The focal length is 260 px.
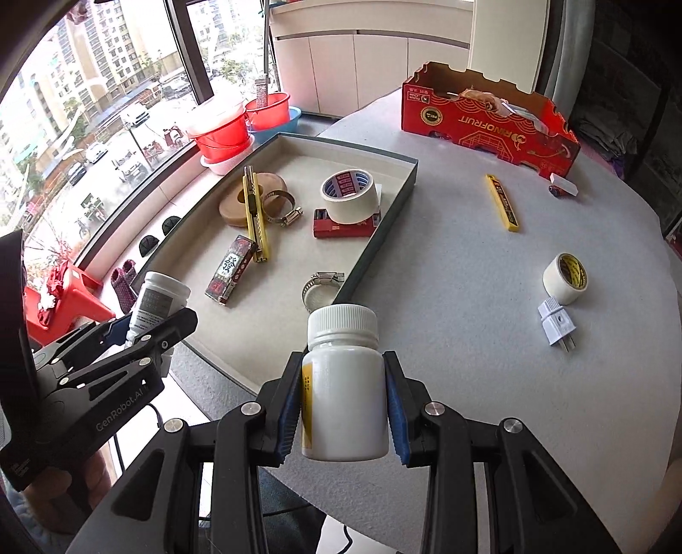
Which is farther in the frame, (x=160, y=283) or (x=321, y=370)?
(x=160, y=283)

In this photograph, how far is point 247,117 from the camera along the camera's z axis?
1187 mm

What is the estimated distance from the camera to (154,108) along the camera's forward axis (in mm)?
910

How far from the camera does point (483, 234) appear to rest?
0.254m

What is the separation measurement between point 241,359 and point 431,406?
17.5 centimetres

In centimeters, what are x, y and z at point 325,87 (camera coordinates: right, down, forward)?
(-10.5, -117.1, 117.5)

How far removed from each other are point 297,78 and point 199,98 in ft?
1.984

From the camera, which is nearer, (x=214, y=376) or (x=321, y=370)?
(x=321, y=370)

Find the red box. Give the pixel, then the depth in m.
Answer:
[486, 116], 0.277 m

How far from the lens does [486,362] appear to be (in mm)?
192

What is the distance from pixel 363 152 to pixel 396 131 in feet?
0.447

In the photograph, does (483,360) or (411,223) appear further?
(411,223)

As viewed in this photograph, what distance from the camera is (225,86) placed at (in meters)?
1.137

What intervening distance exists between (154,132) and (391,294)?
65.10 inches

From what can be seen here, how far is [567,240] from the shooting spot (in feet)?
0.800

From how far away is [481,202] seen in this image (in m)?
0.279

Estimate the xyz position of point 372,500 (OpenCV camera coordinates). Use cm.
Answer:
(2.1, 15.4, 14.8)

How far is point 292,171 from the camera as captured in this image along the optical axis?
1.049ft
